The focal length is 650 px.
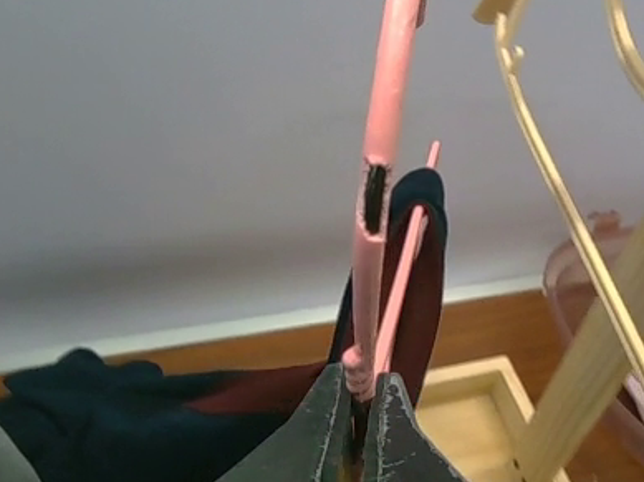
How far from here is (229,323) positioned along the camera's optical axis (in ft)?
2.436

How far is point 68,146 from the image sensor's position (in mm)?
565

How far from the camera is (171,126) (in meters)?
0.571

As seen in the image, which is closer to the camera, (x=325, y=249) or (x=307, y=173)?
(x=307, y=173)

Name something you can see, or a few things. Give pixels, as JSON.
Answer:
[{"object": "pink hanger", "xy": [393, 121]}]

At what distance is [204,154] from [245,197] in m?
0.065

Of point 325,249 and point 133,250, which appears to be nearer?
point 133,250

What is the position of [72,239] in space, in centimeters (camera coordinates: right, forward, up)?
(-23.2, 63.4, 0.1)

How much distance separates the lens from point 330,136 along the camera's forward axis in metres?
0.614

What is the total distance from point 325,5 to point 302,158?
15.1cm

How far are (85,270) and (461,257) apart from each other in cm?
41.5

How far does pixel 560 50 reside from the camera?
589mm

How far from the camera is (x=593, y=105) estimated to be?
64.4 cm

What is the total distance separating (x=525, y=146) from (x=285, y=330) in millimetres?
332

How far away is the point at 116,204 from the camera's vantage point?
617 mm

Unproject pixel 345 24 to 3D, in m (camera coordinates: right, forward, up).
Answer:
(0.020, 0.534, 0.176)

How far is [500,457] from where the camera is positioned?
2.040 feet

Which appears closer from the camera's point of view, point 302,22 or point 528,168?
point 302,22
